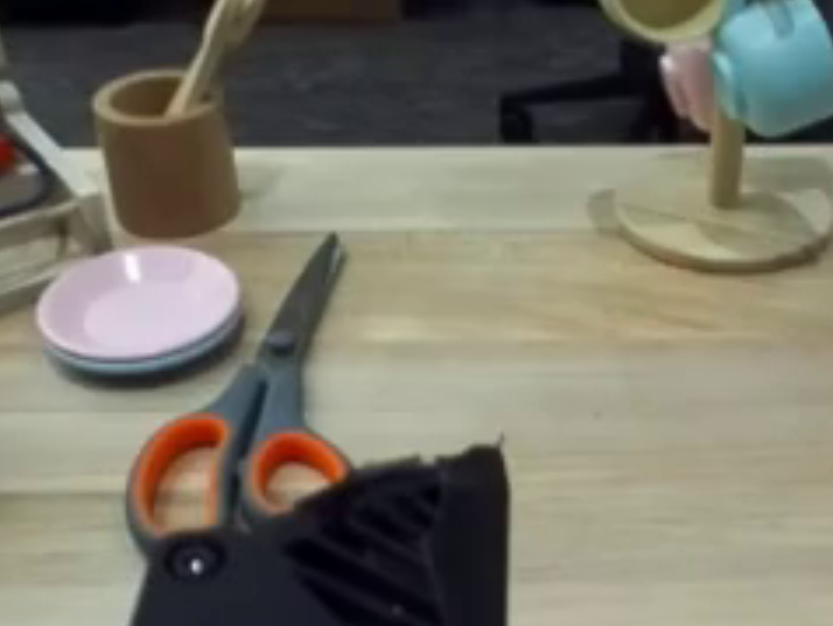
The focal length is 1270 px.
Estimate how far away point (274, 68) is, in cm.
291.5
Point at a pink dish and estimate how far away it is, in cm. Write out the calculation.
Position in the image: (141, 302)
Edges: (36, 314), (238, 294)
Apparent size = √((238 − 36)² + (314 − 294)²) = 203 px
Physical size ≈ 7.9 cm
Distance = focal length × physical size / apparent size = 1270 × 7.9 / 203 = 49.4 cm
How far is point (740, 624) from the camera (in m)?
0.40
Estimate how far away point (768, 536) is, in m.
0.43
